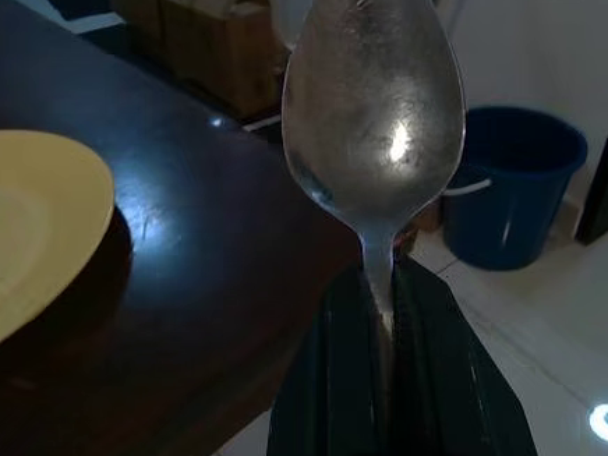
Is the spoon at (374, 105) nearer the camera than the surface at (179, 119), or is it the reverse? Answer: The spoon at (374, 105)
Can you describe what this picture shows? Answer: A dark gripper holds a metal spoon upright beside a dark, shiny table with a yellow plate on it, and a blue bucket stands on the tiled floor behind.
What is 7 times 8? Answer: It's 56.
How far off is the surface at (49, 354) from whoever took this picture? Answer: 0.241 meters
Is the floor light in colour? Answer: Yes, the floor is light-coloured.
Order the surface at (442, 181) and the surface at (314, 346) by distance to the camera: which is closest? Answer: The surface at (314, 346)
